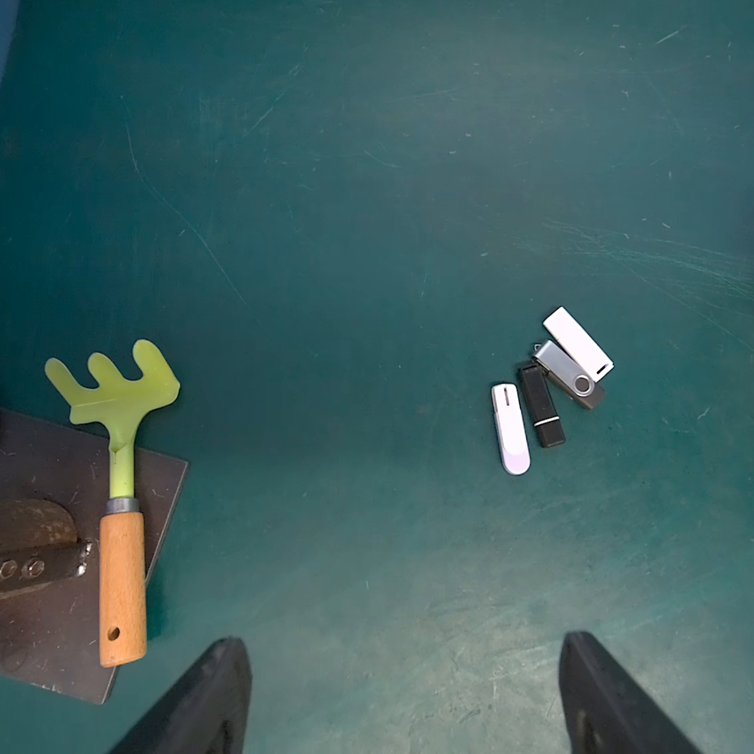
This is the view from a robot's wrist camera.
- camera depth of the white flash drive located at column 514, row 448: 29.9 cm
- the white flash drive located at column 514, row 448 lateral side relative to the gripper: right
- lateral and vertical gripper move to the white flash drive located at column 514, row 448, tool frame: 7.1 cm to the right, 9.0 cm down
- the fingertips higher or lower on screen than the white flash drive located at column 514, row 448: lower
